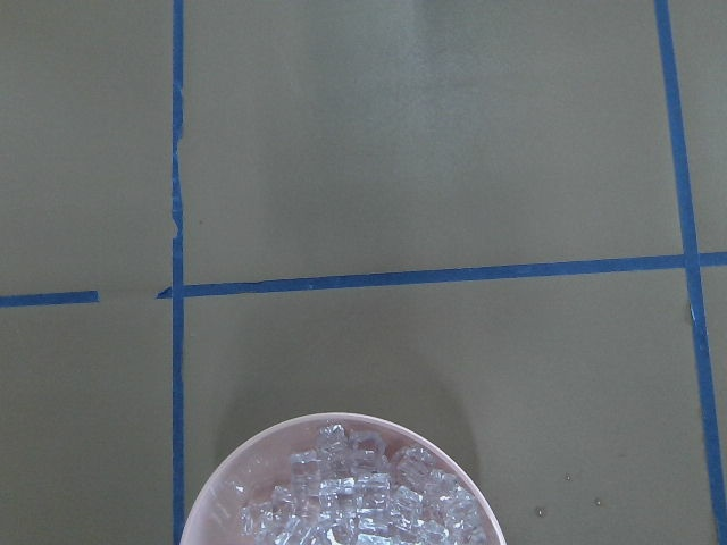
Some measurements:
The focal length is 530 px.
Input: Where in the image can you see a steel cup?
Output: Not in frame.
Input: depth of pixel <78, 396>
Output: Approximately 44.6 cm.
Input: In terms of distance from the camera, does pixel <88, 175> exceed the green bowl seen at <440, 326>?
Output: Not visible.
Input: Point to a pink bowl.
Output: <245, 464>
